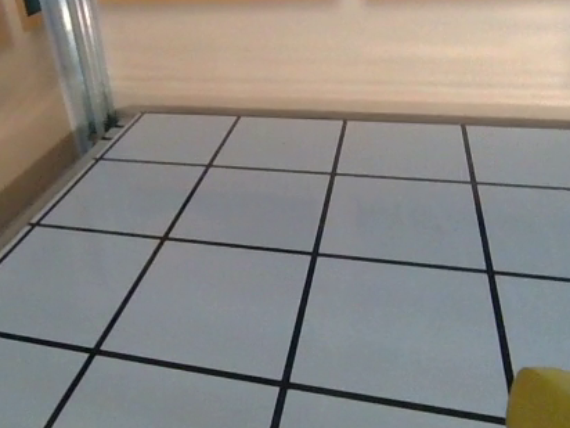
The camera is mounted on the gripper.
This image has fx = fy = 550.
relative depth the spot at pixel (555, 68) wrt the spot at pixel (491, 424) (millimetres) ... 232
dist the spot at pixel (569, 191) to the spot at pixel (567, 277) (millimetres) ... 96
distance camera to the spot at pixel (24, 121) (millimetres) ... 473
